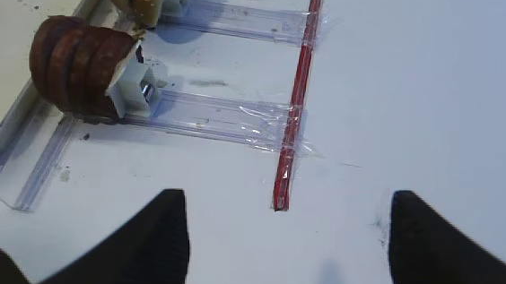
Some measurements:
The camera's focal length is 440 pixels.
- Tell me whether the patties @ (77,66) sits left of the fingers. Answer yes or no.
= Yes
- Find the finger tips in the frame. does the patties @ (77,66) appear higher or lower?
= Higher
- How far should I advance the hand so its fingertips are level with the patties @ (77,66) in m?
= 0.182
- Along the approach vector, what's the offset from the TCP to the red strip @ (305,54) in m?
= 0.272
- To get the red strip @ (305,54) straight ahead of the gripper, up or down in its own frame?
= down
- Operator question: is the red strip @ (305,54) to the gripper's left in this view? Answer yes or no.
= No
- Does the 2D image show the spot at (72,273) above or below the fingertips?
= Below
